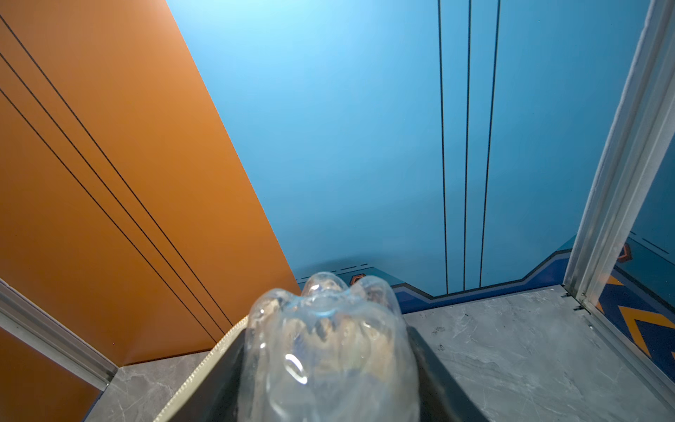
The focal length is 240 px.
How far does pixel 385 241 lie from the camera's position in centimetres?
47.3

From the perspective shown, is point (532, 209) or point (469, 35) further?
point (532, 209)

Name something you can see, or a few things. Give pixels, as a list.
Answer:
- clear bottle [321,321]

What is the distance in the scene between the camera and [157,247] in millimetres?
468

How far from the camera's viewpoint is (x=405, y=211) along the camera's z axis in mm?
439

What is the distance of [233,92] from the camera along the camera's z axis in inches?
13.23

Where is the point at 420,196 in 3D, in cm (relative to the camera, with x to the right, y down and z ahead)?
(16.4, -1.4, 42.4)

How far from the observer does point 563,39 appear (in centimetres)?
31.0

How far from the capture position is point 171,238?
46.0cm

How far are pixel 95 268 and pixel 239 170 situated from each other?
0.40m

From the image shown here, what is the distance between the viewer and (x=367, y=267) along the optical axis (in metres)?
0.51

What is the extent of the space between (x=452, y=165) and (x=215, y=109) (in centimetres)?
38.2

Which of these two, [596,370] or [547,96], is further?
[596,370]

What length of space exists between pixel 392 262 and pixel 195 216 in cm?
39.4

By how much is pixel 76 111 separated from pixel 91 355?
2.080 feet

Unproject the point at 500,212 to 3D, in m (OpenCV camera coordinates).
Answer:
(0.321, 0.014, 0.443)

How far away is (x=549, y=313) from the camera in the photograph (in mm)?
472

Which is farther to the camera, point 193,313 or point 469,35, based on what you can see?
point 193,313
